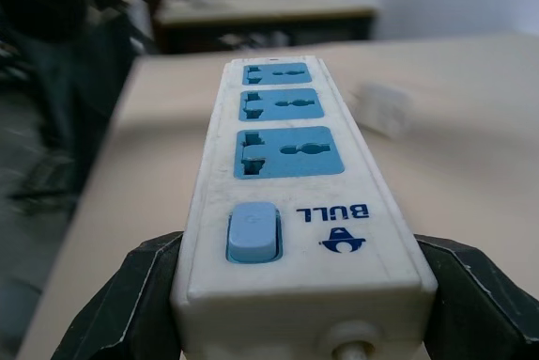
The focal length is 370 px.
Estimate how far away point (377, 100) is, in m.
0.33
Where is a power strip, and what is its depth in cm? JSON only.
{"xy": [302, 264], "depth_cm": 7.4}
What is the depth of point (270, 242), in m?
0.07
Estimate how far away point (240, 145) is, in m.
0.12
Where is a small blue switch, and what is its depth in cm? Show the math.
Location: (253, 241)
Edge pixels: (228, 232), (277, 232)
Apparent size = 277 - 228 = 49 px
True size ≈ 1.0 cm
Depth = focal length * true size / apparent size = 370 * 1.0 / 49 = 7.6 cm
